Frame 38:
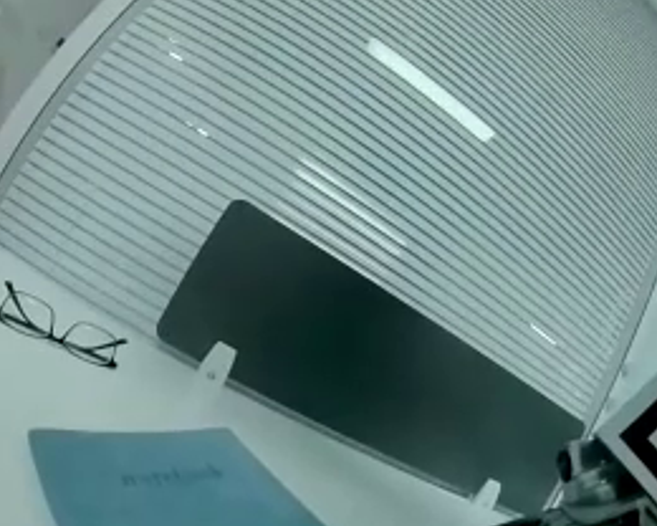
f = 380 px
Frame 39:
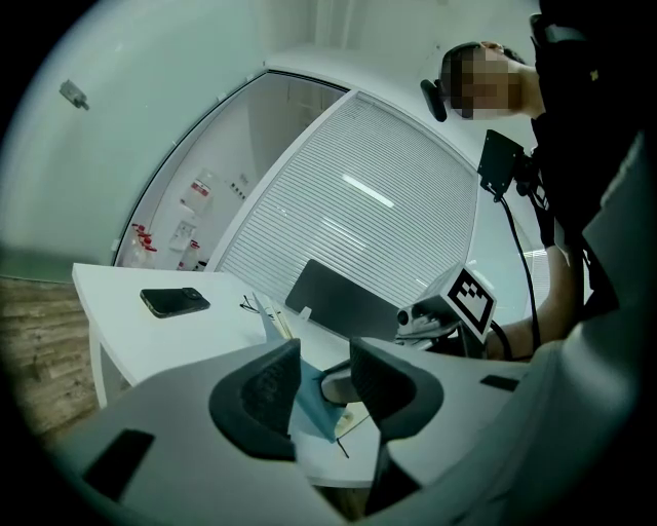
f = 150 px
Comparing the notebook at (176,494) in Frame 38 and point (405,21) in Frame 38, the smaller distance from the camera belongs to the notebook at (176,494) in Frame 38.
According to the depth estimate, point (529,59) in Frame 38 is 75.9cm from the camera.
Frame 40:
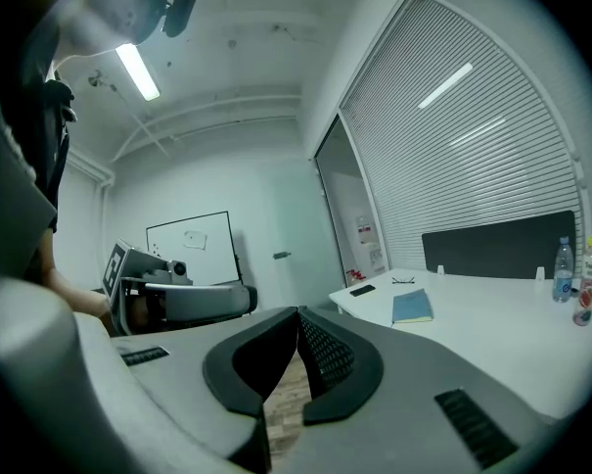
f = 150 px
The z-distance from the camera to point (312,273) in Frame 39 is 66.2cm.
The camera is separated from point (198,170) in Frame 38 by 63.4cm.
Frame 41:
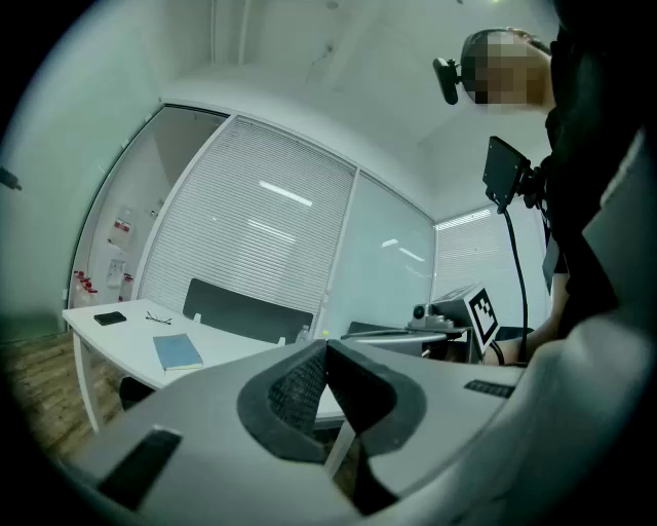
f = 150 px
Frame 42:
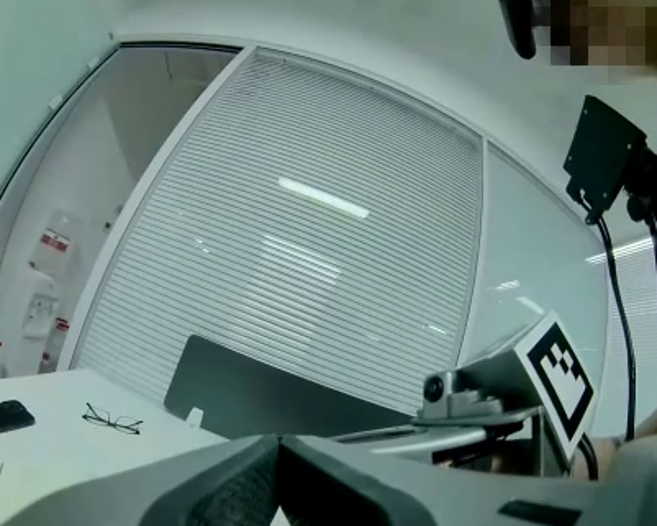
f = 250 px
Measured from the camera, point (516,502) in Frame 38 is 57.9cm away.
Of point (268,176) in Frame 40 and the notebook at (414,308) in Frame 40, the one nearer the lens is the notebook at (414,308) in Frame 40.
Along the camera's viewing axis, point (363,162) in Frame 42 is 97.4cm out.
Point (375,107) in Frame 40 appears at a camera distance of 81.4cm.
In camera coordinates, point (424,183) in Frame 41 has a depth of 182.3cm.
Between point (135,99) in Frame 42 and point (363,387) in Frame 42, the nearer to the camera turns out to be point (363,387) in Frame 42.
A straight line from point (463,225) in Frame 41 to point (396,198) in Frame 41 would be 94.1cm long.
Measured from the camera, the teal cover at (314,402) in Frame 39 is 10.1cm away.
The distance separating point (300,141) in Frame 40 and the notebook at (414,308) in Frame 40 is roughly 271.9cm.
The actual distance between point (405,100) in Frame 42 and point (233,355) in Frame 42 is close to 137.4cm.
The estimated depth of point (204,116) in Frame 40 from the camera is 172.6cm.
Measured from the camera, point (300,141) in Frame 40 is 230.7cm away.
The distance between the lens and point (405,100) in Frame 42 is 117.7cm.
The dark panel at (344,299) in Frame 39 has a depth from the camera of 66.5cm.
